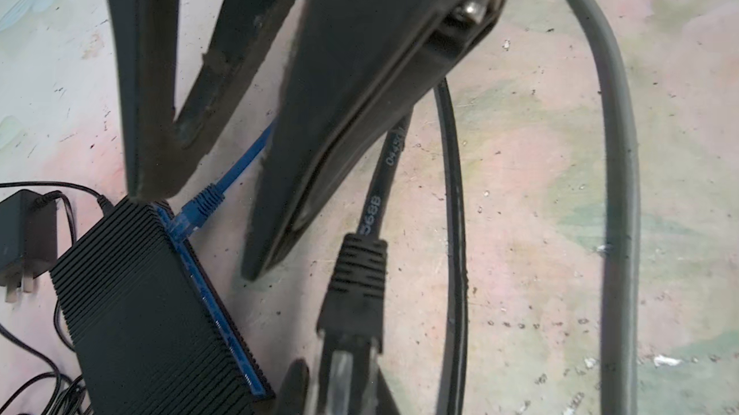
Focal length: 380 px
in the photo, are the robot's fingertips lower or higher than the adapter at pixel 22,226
lower
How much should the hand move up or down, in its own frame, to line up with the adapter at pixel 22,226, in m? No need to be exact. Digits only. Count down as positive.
0.06
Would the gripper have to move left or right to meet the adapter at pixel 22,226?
left
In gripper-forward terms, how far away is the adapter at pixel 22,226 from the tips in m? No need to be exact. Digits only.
0.14
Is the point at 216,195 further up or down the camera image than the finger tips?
up
